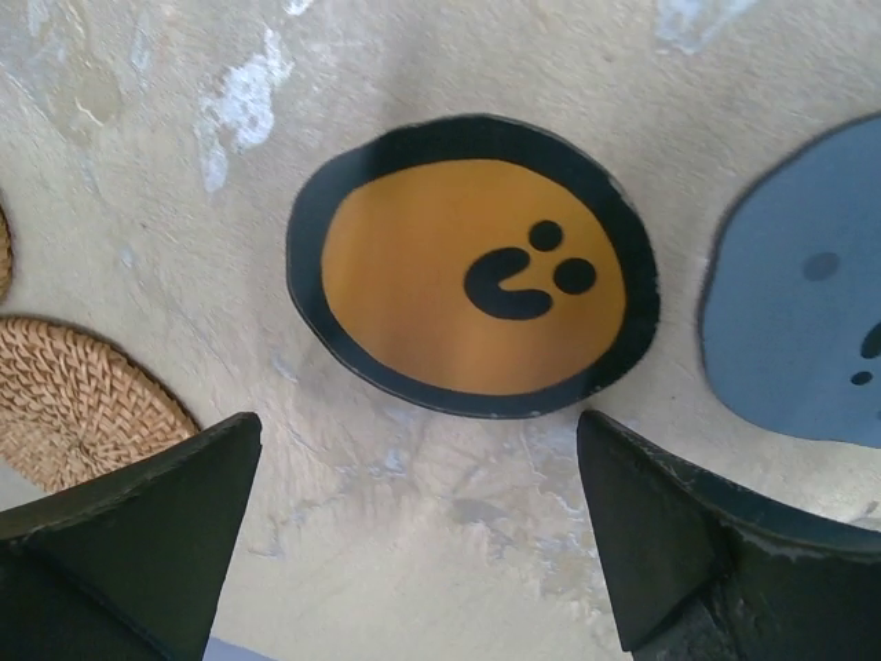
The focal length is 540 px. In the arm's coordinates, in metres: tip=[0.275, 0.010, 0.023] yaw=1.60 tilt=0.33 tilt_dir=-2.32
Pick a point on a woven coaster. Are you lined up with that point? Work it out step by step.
Woven coaster: at (84, 413)
Where the gripper would land: (427, 401)
Offset right in the picture ≈ -0.120 m
Offset up in the picture ≈ -0.023 m
Picture right, in the arm's axes = (cos(yaw), sin(yaw)) = (cos(1.60), sin(1.60)) = (-0.029, 1.000)
Picture up, in the arm's axes = (-sin(yaw), cos(yaw)) = (-1.000, -0.029)
Move = offset right · picture right + offset up · picture up = -0.120 · (-0.029, 1.000) + (-0.023) · (-1.000, -0.029) = (0.026, -0.119) m
Goal = tip + move = (0.275, 0.010) + (0.026, -0.119) = (0.301, -0.109) m
Distance to move = √(0.026² + (-0.119)²) = 0.122 m
Lined up (within 0.02 m)? 0.122 ≥ 0.02, so no
